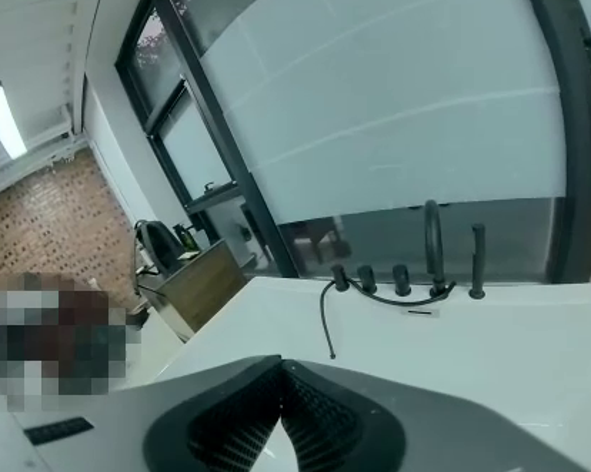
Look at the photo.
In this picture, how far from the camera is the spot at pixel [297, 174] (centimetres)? 116.0
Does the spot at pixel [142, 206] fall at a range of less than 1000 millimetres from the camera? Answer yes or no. No.
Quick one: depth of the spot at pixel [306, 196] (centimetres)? 120.5
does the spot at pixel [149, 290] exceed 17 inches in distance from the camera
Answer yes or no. Yes.
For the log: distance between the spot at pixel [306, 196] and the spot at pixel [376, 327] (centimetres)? 80.2
